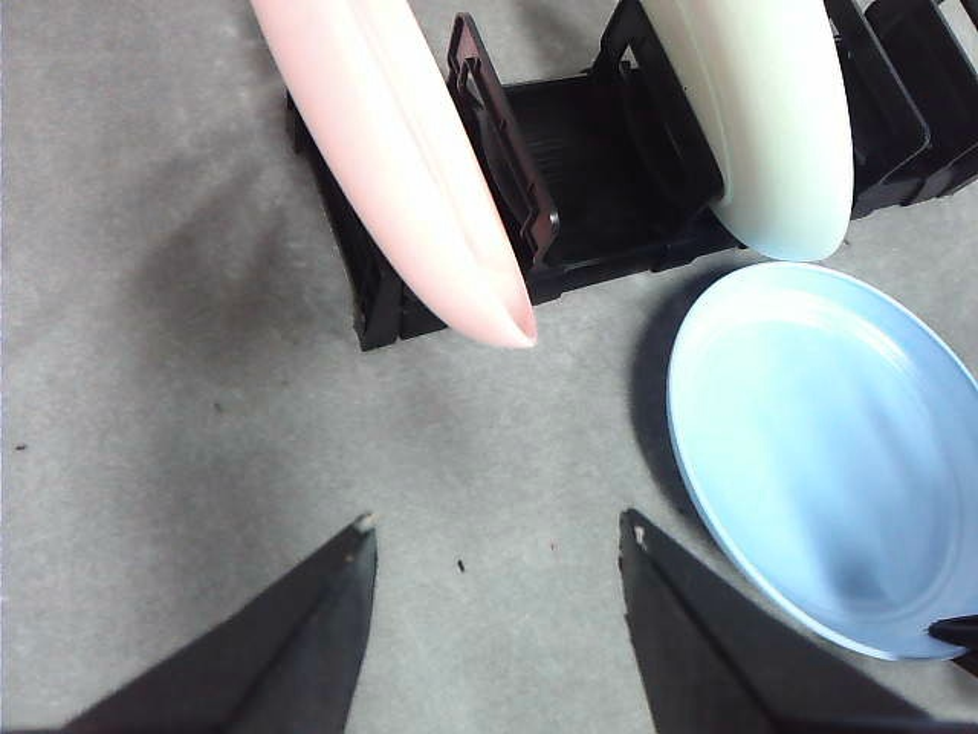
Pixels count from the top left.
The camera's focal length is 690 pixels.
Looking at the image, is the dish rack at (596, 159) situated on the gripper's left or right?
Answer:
Right.
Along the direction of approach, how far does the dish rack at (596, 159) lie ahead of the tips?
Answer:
Something like 0.287 meters.
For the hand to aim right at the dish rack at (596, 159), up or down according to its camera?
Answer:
Head up to aim at the dish rack at (596, 159).
